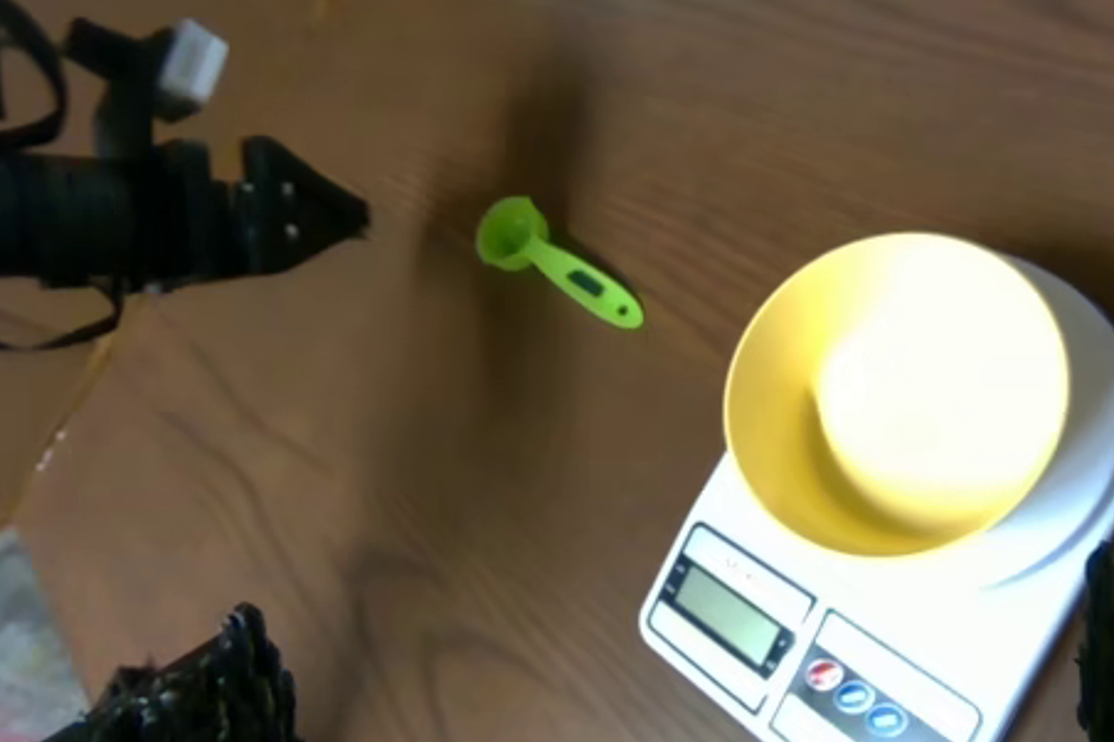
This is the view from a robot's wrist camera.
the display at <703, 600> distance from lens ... 35.4 centimetres.
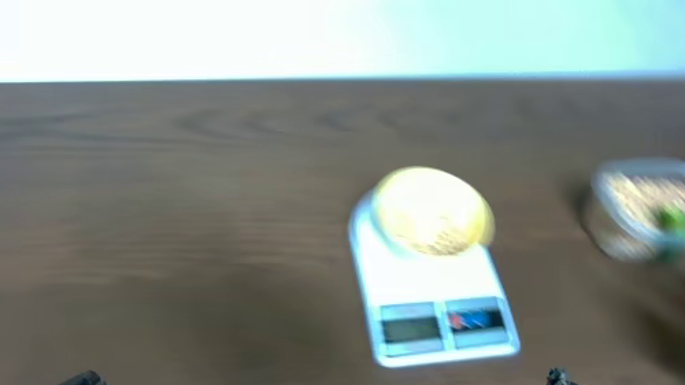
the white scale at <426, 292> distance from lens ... 47.9 centimetres.
